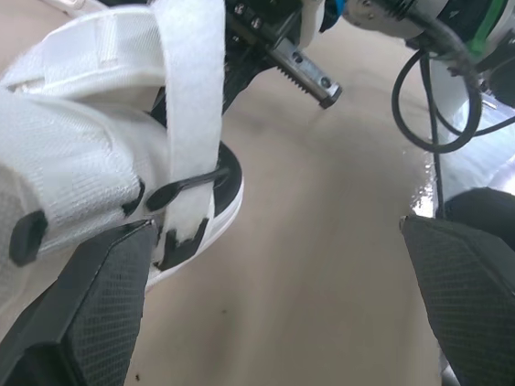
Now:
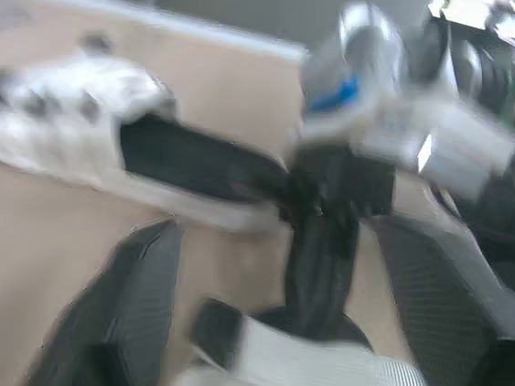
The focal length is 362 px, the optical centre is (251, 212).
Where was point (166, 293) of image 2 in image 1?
on the gripper
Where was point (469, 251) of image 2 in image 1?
on the gripper
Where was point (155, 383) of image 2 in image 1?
on the gripper
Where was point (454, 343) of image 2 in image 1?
on the gripper
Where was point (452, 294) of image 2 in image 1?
on the gripper
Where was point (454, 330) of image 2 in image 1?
on the gripper
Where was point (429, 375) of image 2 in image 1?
on the gripper
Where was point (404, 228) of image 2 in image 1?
on the gripper
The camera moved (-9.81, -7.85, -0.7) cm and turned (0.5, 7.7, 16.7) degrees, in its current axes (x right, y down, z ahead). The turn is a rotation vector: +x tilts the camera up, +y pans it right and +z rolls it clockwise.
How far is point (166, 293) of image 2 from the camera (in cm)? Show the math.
Match in image 1: it moves with the camera, so can't triangulate
Depth ≈ 8.4 cm
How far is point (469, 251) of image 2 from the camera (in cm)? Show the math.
Match in image 1: it moves with the camera, so can't triangulate
Depth ≈ 7.2 cm
